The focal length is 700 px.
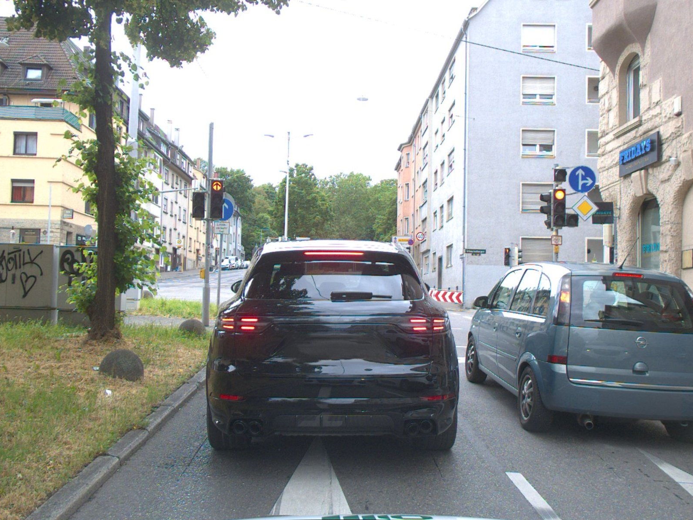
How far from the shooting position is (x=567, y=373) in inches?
245

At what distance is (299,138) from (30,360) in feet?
130

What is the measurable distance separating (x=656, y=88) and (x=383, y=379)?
12.9 m

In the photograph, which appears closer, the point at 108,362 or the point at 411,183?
the point at 108,362

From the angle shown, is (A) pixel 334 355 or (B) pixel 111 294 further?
(B) pixel 111 294

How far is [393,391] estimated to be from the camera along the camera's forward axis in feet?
16.7

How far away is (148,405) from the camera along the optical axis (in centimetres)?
675

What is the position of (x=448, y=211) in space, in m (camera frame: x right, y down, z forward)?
(6.27, -2.83, 43.19)

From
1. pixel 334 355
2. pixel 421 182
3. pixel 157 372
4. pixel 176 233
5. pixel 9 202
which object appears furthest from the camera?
pixel 176 233

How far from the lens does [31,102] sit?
1949 inches

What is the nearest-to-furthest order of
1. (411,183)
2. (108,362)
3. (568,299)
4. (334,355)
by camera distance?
(334,355)
(568,299)
(108,362)
(411,183)

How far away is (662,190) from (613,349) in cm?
989

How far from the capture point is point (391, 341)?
194 inches

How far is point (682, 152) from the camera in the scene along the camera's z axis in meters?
13.9

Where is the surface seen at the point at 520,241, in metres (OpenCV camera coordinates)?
(9.01, -0.92, 36.24)

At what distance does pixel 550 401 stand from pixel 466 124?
32127mm

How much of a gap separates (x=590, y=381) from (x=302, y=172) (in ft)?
187

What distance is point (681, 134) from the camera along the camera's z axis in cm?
1401

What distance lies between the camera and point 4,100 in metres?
49.5

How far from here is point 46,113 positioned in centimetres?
4632

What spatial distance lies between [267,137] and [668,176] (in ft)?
116

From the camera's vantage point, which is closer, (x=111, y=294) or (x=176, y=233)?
(x=111, y=294)

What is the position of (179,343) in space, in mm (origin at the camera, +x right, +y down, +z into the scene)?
(-2582, 1231, 10839)
